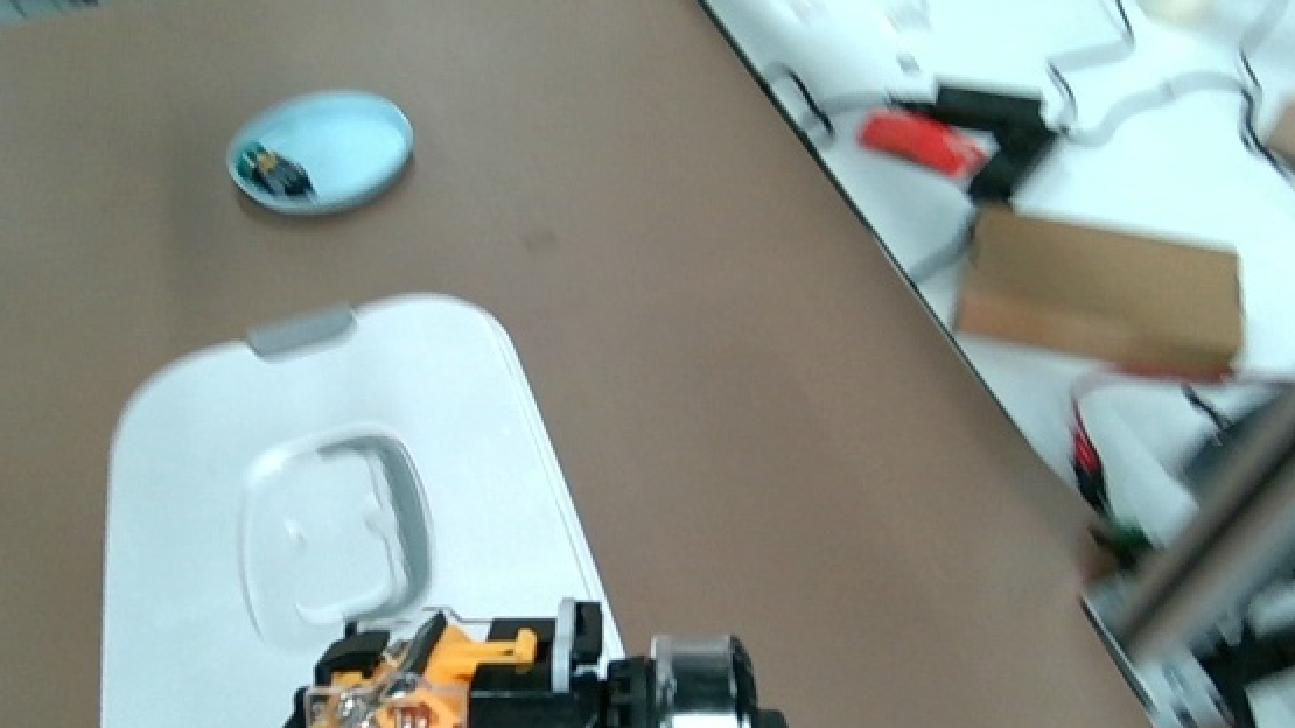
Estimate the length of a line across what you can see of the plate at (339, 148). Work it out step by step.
Real size ~ 18.3 cm
Edges: (230, 171), (411, 135)
Size in the image = sqrt((411 - 230)**2 + (171 - 135)**2) = 185 px
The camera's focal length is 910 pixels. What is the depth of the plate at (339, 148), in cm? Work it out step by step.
Depth = focal length * real size / size in the image = 910 * 18.3 / 185 = 90.0 cm
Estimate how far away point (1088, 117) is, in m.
0.884
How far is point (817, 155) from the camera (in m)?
0.876
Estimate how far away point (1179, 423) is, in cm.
65.3
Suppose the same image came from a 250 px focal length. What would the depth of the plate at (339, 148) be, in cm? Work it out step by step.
Depth = focal length * real size / size in the image = 250 * 18.3 / 185 = 24.7 cm
